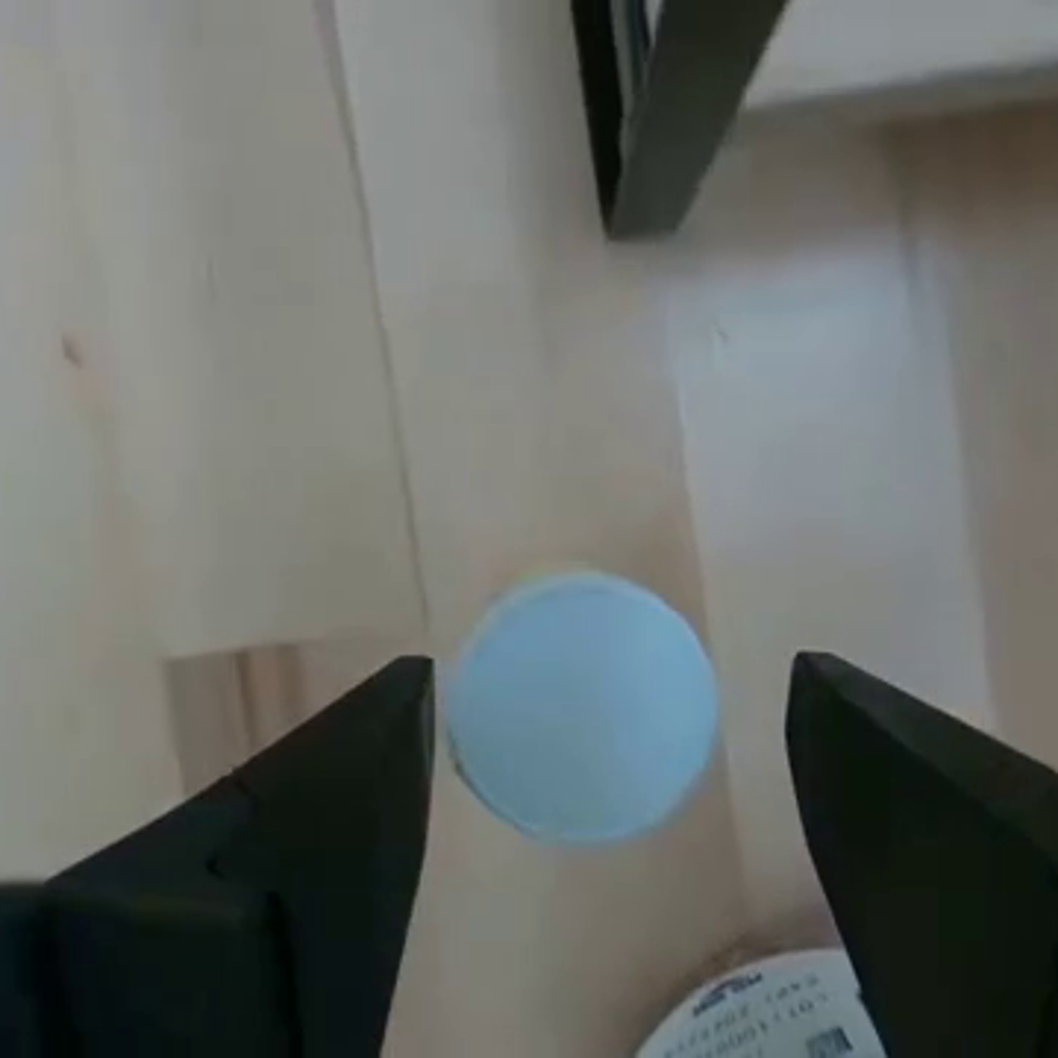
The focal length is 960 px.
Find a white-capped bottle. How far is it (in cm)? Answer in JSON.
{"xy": [580, 706], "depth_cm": 9.1}
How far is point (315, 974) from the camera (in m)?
0.07
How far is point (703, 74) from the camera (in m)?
0.09
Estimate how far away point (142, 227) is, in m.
0.15
